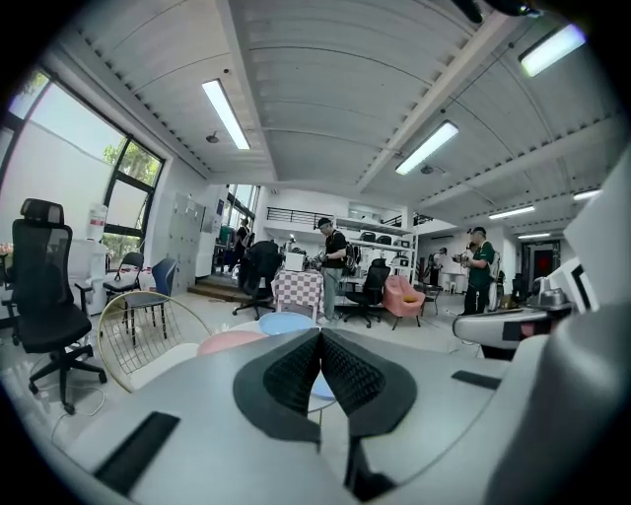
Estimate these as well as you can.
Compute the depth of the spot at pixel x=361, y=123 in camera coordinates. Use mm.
1541mm

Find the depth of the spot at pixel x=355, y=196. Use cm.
325.6cm

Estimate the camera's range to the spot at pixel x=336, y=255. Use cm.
205.2cm

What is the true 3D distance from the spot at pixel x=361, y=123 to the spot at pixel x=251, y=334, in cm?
242.6cm

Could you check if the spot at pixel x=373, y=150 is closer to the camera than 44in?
no

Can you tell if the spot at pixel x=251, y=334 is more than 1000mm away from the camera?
no

